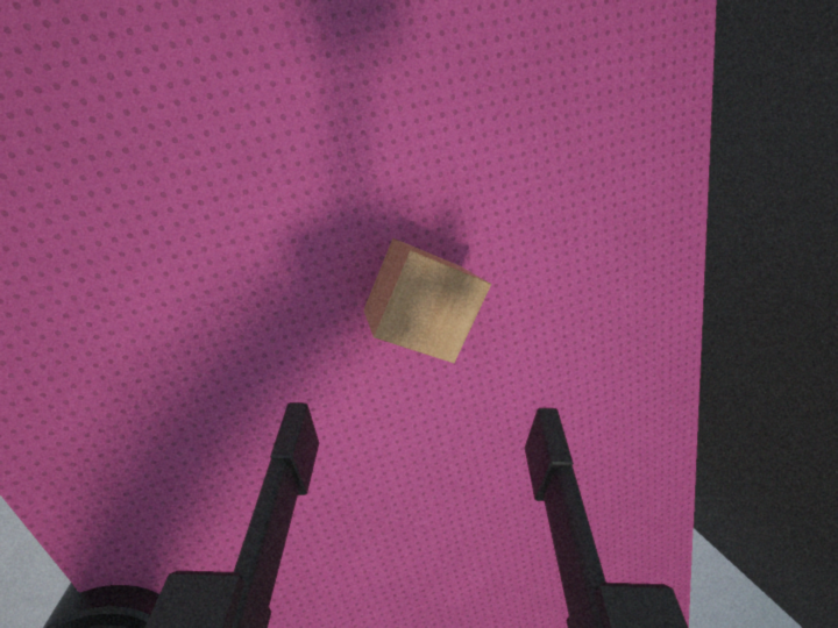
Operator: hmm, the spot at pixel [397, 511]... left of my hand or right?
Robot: left
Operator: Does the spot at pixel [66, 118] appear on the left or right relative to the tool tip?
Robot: left
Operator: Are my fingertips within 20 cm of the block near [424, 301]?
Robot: yes
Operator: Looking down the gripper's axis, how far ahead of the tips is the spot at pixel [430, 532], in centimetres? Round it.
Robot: approx. 7 cm
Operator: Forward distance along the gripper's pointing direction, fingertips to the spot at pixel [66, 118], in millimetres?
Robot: approx. 151 mm
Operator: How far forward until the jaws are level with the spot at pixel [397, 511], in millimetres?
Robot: approx. 76 mm
